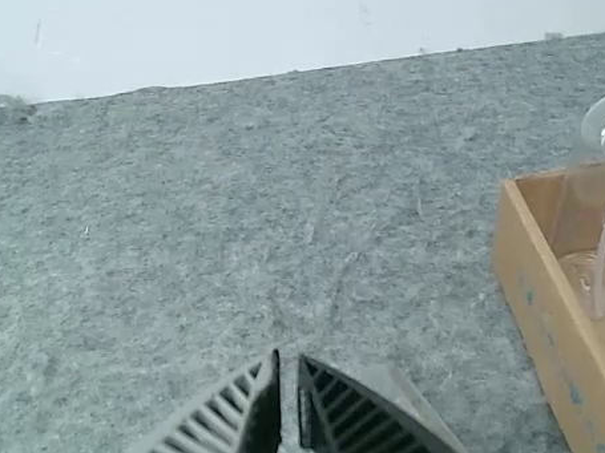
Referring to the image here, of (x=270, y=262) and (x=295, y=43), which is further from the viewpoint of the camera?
(x=295, y=43)

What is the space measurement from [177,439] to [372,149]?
36.7 cm

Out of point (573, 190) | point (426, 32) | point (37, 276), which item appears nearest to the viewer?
point (573, 190)

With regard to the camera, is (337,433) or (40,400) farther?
(40,400)

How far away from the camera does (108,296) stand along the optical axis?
37.3cm

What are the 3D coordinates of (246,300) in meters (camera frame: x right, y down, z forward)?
(-0.033, 0.044, 0.355)

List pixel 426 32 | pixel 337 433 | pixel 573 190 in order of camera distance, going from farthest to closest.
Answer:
pixel 426 32 > pixel 573 190 > pixel 337 433

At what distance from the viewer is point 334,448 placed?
9.9 centimetres

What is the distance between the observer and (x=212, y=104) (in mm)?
525

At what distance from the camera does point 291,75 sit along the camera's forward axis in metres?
0.543

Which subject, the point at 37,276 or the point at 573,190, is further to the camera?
the point at 37,276

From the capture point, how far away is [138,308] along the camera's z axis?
0.362 metres

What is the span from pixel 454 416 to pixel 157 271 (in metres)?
0.203

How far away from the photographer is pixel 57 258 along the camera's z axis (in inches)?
15.96

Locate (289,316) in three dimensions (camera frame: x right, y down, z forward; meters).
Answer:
(-0.008, 0.052, 0.343)

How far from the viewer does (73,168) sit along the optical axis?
1.586ft

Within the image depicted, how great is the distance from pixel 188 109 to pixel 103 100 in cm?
8.6

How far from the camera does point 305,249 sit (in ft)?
1.252

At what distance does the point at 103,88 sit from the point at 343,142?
26.1cm

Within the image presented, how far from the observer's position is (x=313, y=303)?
1.142 feet

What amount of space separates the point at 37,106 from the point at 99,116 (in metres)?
0.061

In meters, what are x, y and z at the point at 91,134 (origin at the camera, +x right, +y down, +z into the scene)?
(-0.173, -0.075, 0.516)

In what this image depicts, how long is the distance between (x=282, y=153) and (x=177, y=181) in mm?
80
